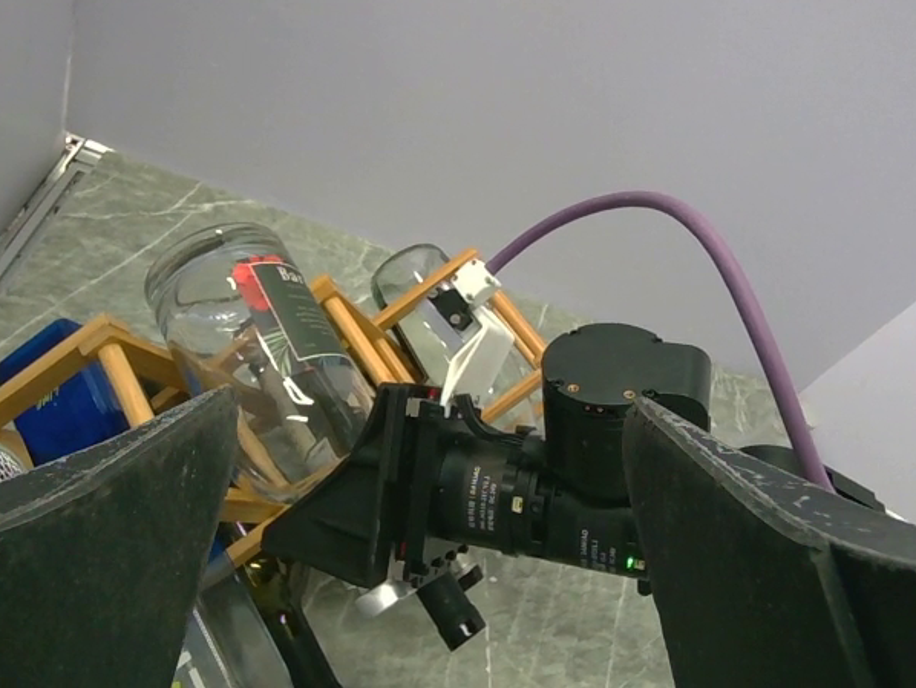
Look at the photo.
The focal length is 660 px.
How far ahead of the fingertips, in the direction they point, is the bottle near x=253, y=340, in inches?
6
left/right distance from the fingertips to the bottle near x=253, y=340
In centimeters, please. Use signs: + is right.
-11
